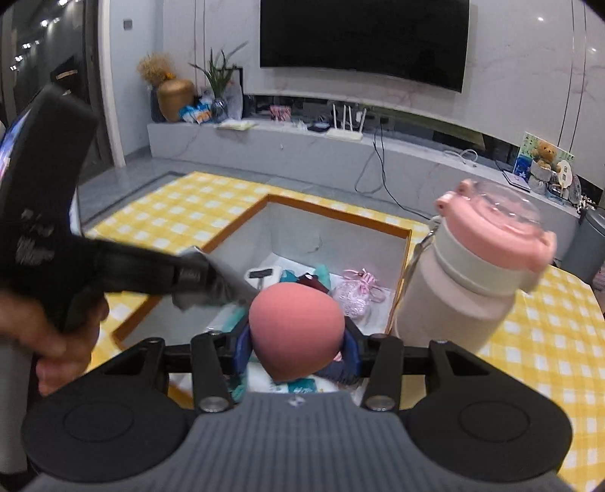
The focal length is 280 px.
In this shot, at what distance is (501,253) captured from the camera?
4.85 inches

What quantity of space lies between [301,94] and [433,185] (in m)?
0.983

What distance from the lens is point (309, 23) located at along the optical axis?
1.222 metres

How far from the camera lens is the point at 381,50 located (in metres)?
1.181

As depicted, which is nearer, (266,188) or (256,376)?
(256,376)

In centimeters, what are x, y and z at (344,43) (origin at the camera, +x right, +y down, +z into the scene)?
(25.2, -113.9, 123.2)

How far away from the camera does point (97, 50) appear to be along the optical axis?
135.6cm

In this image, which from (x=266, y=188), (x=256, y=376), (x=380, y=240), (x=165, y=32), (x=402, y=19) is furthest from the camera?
(x=165, y=32)

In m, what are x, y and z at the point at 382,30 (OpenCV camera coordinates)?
(0.441, -1.160, 1.107)

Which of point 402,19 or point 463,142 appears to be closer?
point 402,19

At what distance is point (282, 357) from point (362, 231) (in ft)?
0.944

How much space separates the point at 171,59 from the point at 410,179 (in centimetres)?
202.7

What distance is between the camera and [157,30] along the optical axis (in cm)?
161.6

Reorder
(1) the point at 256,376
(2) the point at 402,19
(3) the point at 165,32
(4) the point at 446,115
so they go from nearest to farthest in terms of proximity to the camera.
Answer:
(1) the point at 256,376
(2) the point at 402,19
(4) the point at 446,115
(3) the point at 165,32

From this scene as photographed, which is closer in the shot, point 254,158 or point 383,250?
point 383,250

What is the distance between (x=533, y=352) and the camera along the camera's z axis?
0.301 m

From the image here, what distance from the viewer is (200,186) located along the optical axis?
69.2 cm

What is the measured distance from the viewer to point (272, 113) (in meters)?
1.753

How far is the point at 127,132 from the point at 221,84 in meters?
0.989

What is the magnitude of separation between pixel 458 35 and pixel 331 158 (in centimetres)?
102.3

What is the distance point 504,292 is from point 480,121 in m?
1.610

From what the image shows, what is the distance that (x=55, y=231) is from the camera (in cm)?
7.8

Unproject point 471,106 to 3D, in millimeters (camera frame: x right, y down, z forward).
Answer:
(962, -810, 1213)
